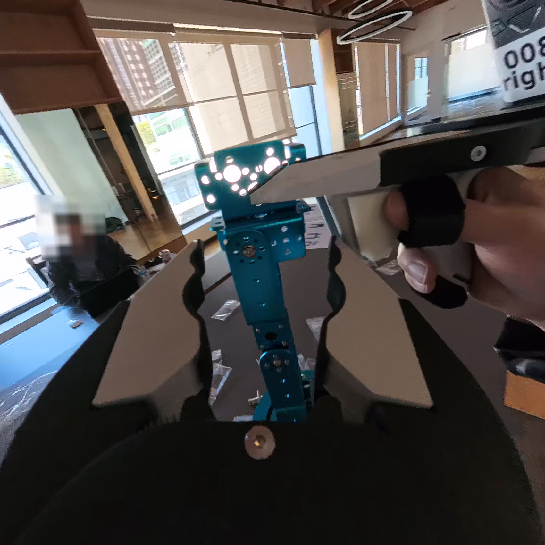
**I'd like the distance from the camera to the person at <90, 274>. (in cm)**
187.0

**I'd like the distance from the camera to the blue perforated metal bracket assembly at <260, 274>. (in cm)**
14.3

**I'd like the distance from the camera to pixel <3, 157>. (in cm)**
243.8

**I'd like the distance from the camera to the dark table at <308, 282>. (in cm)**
61.1

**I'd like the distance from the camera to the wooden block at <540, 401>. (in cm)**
63.7

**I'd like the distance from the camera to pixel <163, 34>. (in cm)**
317.1

